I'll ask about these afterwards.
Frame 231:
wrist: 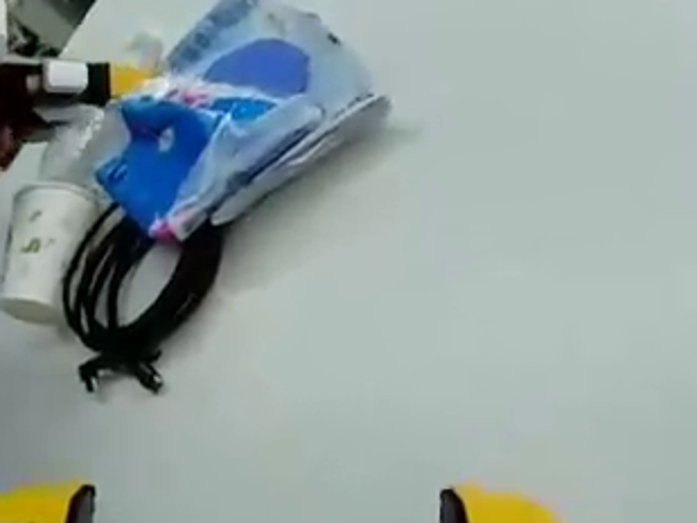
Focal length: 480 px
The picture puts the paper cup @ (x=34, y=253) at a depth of 24.7 centimetres.
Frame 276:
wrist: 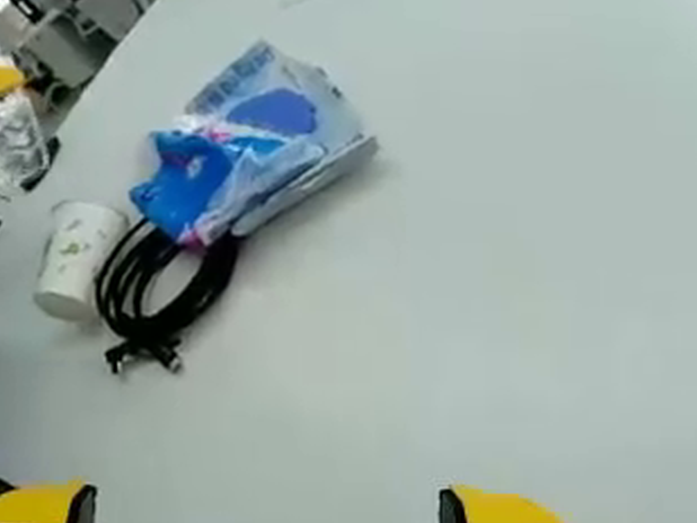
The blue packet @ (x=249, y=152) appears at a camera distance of 26.1 centimetres.
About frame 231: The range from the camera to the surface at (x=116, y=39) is 52.2 centimetres.
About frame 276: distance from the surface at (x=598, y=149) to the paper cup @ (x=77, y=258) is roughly 34.3 centimetres
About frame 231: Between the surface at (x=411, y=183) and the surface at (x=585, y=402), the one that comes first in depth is the surface at (x=585, y=402).
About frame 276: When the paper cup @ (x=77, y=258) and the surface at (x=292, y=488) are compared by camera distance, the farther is the paper cup @ (x=77, y=258).
